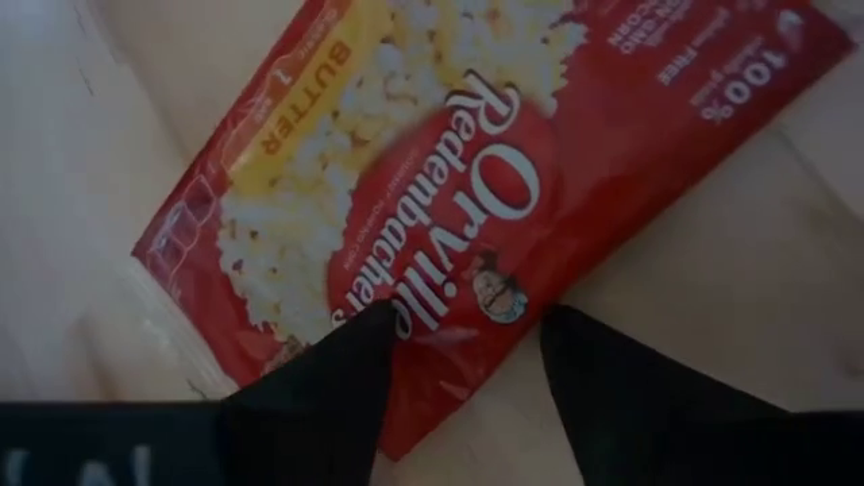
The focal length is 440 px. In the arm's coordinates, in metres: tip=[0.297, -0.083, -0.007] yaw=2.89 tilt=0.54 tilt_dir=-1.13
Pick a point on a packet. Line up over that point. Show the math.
Packet: pixel (456, 141)
Spot straight below the gripper: (475, 323)
Error right in the image ≈ 0.001 m
Error up in the image ≈ 0.041 m
Image right, in the arm's axes = (cos(yaw), sin(yaw)) = (cos(2.89), sin(2.89)) = (-0.969, 0.249)
Image up, in the arm's axes = (-sin(yaw), cos(yaw)) = (-0.249, -0.969)
Move = error right × image right + error up × image up = 0.001 × (-0.969, 0.249) + 0.041 × (-0.249, -0.969) = (-0.011, -0.039) m
Goal = tip + move = (0.297, -0.083) + (-0.011, -0.039) = (0.286, -0.122) m
Distance to move = √((-0.011)² + (-0.039)²) = 0.041 m
Lined up to begin with (within 0.02 m)? 0.041 ≥ 0.02, so no
